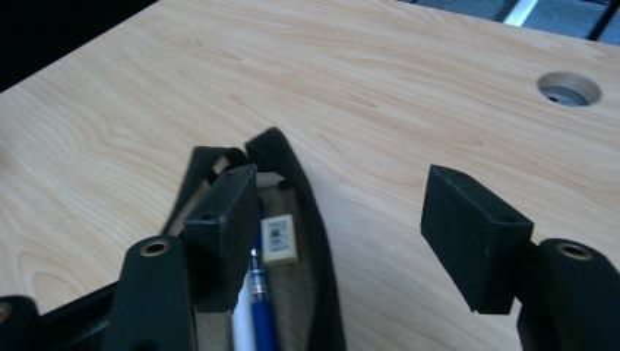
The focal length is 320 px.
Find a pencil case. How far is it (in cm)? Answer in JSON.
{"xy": [297, 182], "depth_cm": 17.6}
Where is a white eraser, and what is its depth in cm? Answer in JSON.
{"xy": [280, 239], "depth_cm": 22.4}
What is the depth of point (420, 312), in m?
0.194
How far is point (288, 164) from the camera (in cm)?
18.8
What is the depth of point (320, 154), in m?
0.276
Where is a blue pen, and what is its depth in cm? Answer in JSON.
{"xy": [261, 293], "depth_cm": 20.2}
